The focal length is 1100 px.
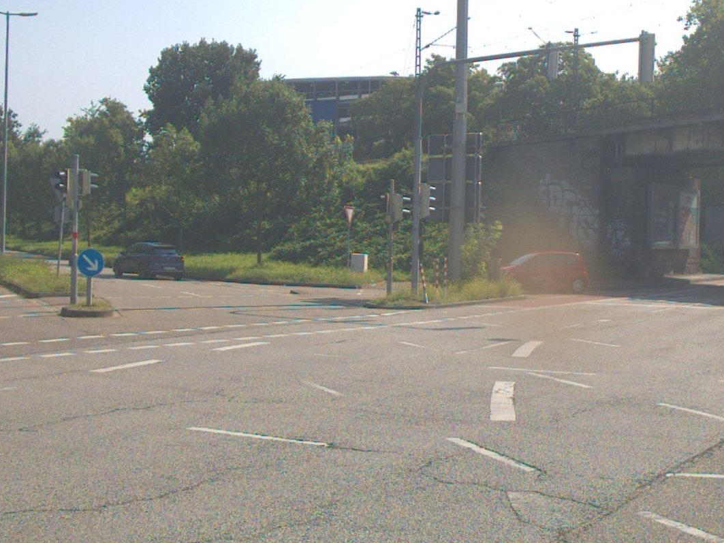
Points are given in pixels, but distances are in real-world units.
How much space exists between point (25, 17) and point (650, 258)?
94.6 ft

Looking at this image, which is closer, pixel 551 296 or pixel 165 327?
pixel 165 327

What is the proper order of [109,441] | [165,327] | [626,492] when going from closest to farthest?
[626,492], [109,441], [165,327]

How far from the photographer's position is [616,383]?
44.3 ft

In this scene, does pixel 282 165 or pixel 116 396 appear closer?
pixel 116 396

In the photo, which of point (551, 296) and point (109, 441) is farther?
point (551, 296)

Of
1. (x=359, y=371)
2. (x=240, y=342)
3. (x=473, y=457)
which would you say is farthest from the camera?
(x=240, y=342)

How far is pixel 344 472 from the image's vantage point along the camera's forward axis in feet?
26.5

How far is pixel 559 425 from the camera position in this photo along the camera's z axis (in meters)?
10.3

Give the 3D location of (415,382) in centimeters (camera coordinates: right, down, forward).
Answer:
(66, 129, 1349)

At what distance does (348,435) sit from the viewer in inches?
382

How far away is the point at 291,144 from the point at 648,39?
25.0 m

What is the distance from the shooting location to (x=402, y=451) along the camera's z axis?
29.3 ft

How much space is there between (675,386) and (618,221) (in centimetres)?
3585

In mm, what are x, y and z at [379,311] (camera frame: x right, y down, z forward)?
(461, 948, 27970)

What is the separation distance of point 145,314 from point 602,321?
34.2 feet

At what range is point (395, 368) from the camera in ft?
49.4

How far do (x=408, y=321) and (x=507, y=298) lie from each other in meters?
9.25

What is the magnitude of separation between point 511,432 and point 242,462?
2614 millimetres

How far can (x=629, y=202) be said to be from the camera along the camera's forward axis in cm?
4732

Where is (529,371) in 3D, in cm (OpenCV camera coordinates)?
(226, 129, 1477)

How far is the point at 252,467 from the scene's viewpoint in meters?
8.29

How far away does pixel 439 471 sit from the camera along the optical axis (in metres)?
8.14
